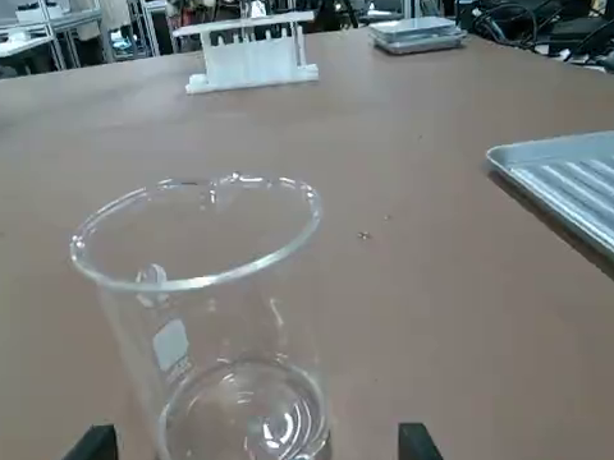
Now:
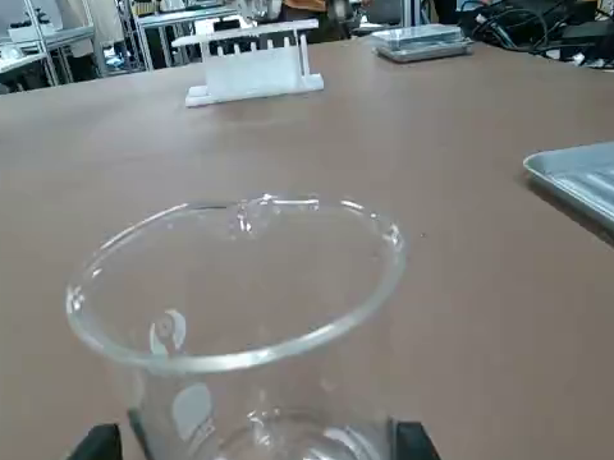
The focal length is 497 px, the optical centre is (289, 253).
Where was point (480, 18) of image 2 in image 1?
[476, 11]
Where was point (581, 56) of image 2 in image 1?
[567, 52]
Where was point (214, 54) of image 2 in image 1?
[214, 43]
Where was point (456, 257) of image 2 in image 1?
[413, 235]
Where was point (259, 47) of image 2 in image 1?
[257, 38]
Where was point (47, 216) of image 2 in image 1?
[53, 194]
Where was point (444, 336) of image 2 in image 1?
[391, 300]
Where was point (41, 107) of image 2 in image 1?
[48, 91]
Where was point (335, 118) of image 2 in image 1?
[326, 107]
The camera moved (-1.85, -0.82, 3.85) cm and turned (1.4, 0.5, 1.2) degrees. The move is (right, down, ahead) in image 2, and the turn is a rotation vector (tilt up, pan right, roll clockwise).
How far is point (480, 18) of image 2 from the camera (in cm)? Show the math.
In image 1: (476, 11)
Lens distortion: small
Without the rotation = (476, 11) rotated by (-1.4, -0.5, -1.2) degrees = (464, 23)
Shift in x = 464 − 480 = -16 px
Pixels from centre = 464 − 289 = 175 px
Depth = (focal length × move right − pixels from centre × move ahead) / shift = (497 × (-1.85) − 175 × 3.85) / (-16) = (-919.45 − 673.75) / (-16) = -1593.2 / (-16) = 99.6 cm
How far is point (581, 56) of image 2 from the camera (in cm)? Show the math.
In image 1: (567, 52)
Lens distortion: small
Without the rotation = (567, 52) rotated by (-1.4, -0.5, -1.2) degrees = (555, 61)
Shift in x = 555 − 581 = -26 px
Pixels from centre = 555 − 289 = 266 px
Depth = (focal length × move right − pixels from centre × move ahead) / shift = (497 × (-1.85) − 266 × 3.85) / (-26) = (-919.45 − 1024.1) / (-26) = -1943.55 / (-26) = 74.8 cm
